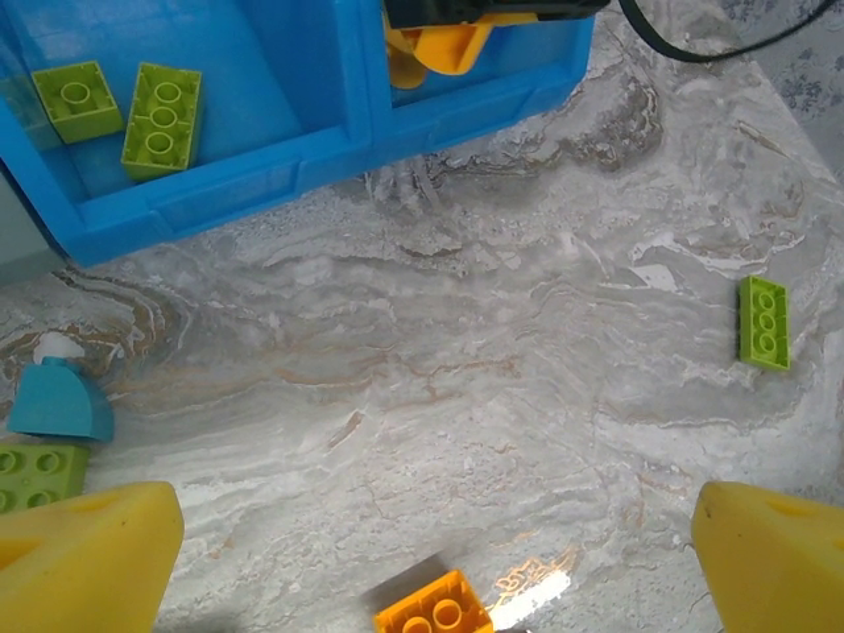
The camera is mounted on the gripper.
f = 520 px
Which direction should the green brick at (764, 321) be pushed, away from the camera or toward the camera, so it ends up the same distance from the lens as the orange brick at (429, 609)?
toward the camera
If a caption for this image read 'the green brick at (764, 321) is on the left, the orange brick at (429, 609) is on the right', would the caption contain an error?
yes
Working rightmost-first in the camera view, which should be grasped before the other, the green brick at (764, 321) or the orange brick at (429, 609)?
the green brick
